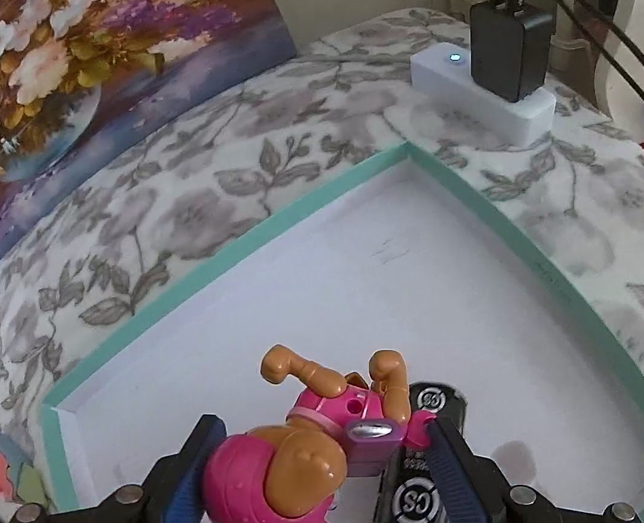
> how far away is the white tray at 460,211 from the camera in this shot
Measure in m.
0.200 m
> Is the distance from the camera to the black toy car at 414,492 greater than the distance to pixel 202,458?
Yep
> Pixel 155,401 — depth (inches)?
7.6 in
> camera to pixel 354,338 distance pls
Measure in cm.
18.4 cm
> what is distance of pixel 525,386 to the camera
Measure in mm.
149 mm
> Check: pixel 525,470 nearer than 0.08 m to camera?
Nope
